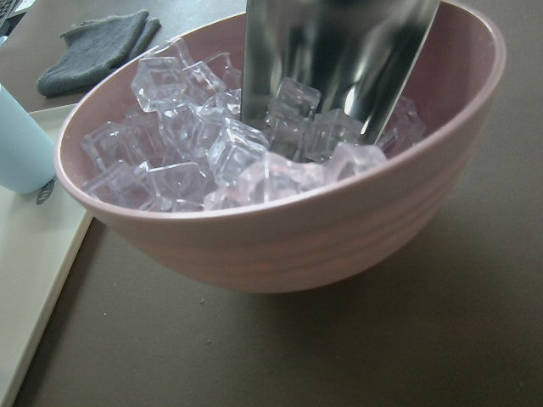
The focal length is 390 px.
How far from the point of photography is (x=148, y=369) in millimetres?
233

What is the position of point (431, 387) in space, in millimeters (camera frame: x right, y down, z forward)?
(74, 84, 182)

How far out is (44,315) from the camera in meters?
0.274

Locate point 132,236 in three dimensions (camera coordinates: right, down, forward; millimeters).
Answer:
(-48, 11, 137)

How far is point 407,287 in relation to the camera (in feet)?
0.687

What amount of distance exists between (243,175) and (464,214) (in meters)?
0.134

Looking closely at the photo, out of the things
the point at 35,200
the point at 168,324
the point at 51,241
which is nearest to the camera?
the point at 168,324

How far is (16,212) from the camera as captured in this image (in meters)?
0.359

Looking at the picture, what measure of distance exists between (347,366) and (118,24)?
18.77 inches

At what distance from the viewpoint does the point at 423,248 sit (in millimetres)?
218

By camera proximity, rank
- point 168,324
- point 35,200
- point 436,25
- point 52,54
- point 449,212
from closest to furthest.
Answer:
point 436,25
point 449,212
point 168,324
point 35,200
point 52,54

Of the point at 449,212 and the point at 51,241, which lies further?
the point at 51,241

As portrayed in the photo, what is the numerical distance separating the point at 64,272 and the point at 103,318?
2.18 inches

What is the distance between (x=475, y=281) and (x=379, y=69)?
116 millimetres

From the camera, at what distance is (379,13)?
0.544ft

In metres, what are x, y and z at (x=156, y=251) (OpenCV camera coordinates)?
(-0.041, 0.016, 0.140)

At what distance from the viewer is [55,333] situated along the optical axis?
0.889ft

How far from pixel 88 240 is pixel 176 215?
8.86 inches

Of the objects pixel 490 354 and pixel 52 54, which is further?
pixel 52 54

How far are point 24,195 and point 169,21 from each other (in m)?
0.254

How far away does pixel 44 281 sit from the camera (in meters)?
0.300

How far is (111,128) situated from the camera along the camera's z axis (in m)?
0.213

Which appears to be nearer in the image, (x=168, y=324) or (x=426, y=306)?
(x=426, y=306)
